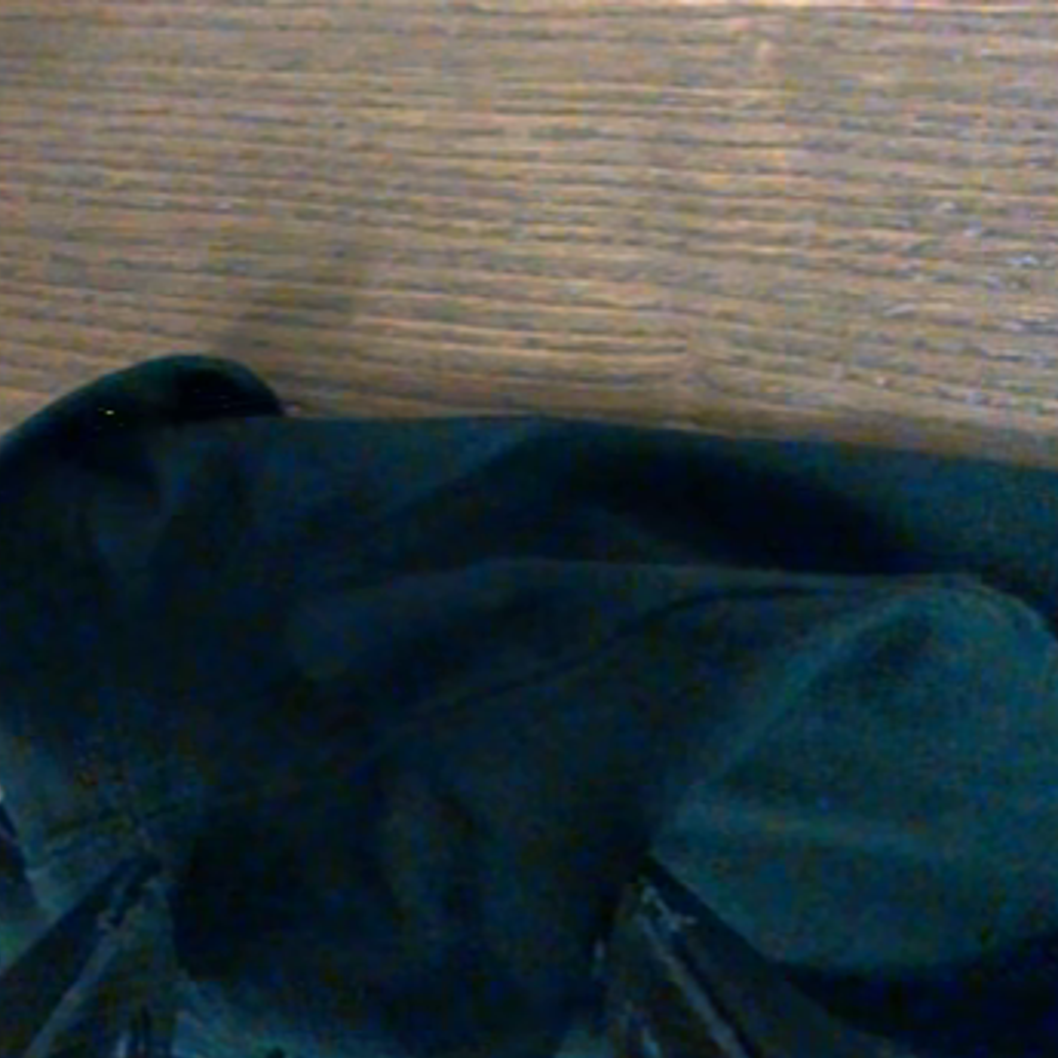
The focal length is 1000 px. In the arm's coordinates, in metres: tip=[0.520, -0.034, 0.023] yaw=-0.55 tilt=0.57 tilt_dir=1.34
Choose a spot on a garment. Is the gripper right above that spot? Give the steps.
Garment: at (397, 670)
Where the gripper would land: (394, 893)
Error right in the image: about -0.002 m
Error up in the image: about 0.022 m
Image right, in the arm's axes = (cos(yaw), sin(yaw)) = (cos(-0.55), sin(-0.55)) = (0.853, -0.523)
Image up, in the arm's axes = (-sin(yaw), cos(yaw)) = (0.523, 0.853)
Move = error right * image right + error up * image up = -0.002 * (0.853, -0.523) + 0.022 * (0.523, 0.853) = (0.010, 0.020) m
Goal = tip + move = (0.520, -0.034) + (0.010, 0.020) = (0.530, -0.014) m
Distance to move = sqrt(0.010^2 + 0.020^2) = 0.022 m
Lined up (within 0.02 m)? 0.022 >= 0.02, so no
